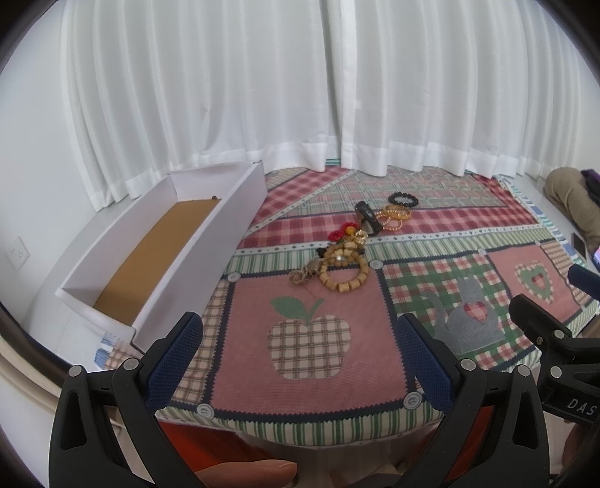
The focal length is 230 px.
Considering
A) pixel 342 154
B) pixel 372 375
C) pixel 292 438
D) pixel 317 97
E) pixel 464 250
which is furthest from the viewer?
pixel 342 154

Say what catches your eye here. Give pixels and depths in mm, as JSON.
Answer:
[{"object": "white box", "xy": [199, 263], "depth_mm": 326}]

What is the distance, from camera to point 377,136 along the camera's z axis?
1.852 ft

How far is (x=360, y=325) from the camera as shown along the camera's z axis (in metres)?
0.300

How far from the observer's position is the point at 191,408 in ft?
0.724

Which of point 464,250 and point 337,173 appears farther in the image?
point 337,173

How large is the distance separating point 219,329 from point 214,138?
2.002 feet

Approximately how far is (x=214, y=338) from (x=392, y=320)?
25.6 cm

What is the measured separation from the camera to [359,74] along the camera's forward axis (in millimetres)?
500

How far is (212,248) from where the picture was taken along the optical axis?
14.18 inches

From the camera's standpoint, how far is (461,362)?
61 mm

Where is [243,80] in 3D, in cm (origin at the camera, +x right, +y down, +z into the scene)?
(-15.3, -47.2, 51.3)

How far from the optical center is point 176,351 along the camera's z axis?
0.251 ft

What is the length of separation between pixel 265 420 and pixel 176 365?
0.205 metres

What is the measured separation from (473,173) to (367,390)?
836mm

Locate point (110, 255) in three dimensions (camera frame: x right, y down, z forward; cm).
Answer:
(-42.2, 1.6, 39.5)

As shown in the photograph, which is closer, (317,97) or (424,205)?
(424,205)

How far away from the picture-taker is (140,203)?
48.5 centimetres
